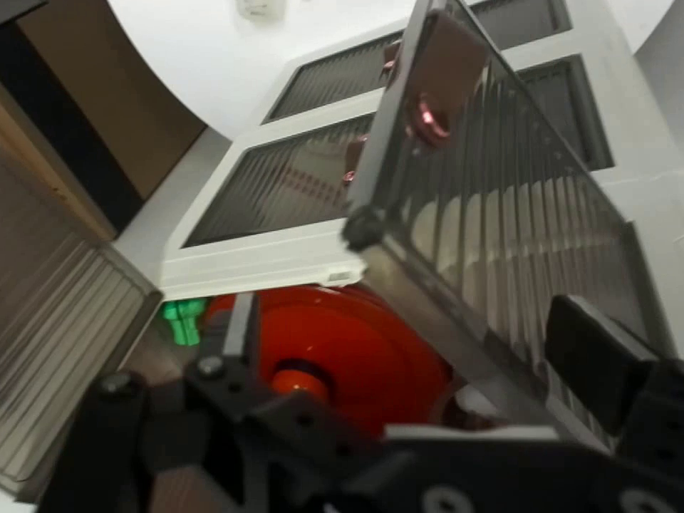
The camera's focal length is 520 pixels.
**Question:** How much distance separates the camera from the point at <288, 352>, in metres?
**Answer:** 0.565 metres

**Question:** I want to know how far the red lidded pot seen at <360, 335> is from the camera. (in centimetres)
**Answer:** 53.5 centimetres

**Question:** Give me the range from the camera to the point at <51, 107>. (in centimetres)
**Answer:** 116.5 centimetres

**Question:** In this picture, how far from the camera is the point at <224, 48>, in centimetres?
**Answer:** 90.3 centimetres

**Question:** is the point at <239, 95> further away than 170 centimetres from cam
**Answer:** Nope

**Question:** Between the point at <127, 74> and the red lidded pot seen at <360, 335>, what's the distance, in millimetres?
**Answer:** 1154 millimetres

